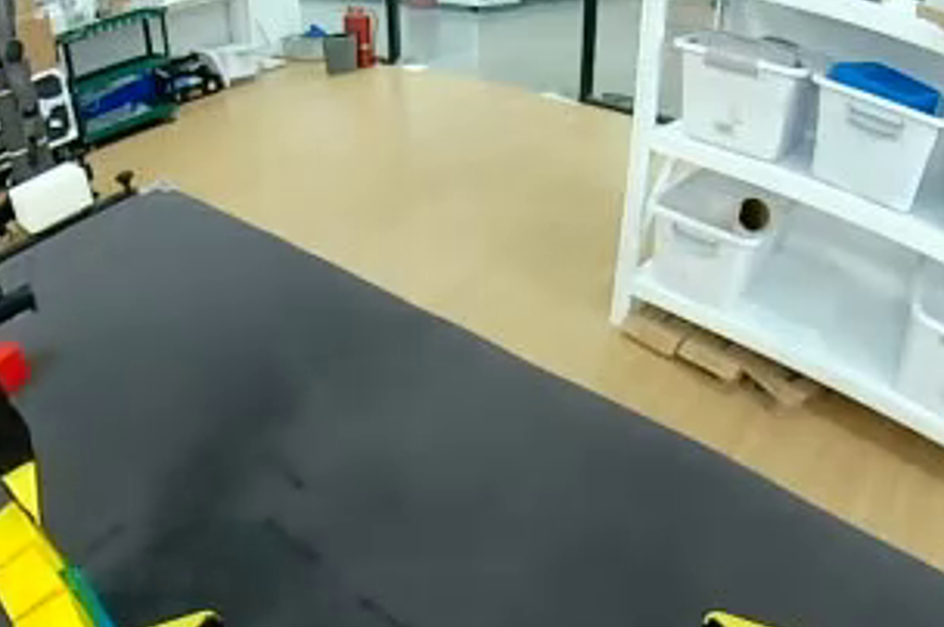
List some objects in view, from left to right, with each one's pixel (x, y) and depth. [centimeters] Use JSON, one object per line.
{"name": "white storage bin", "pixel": [712, 234], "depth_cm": 139.3}
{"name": "white storage bin", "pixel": [743, 94], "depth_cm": 118.6}

